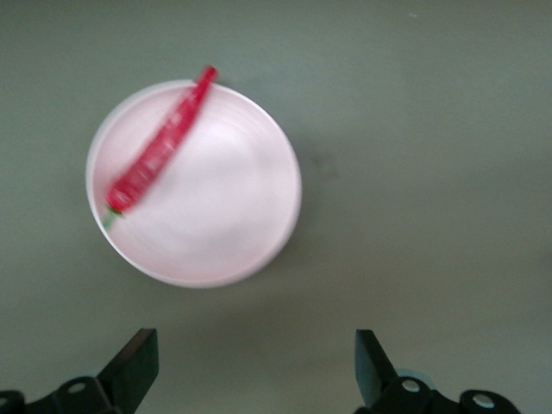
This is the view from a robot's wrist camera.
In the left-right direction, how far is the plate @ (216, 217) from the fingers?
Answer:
left 5.6 centimeters
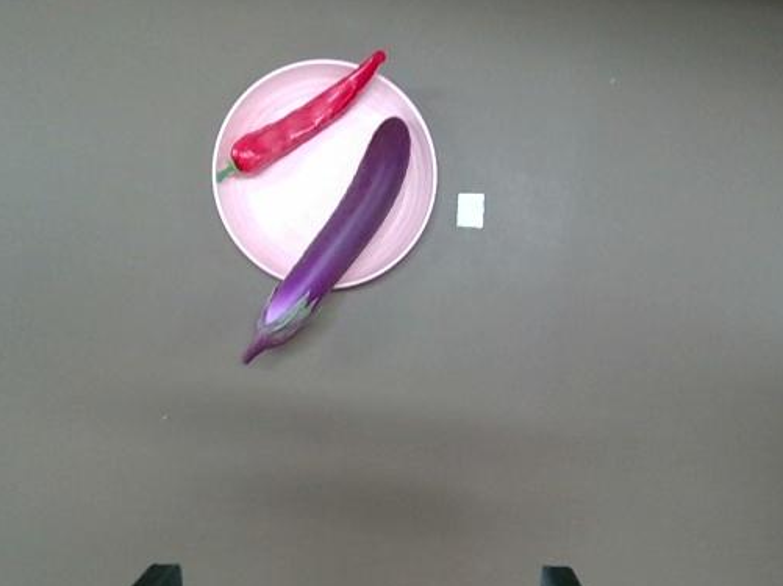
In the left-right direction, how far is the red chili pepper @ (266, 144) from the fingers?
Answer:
left 10.9 centimeters
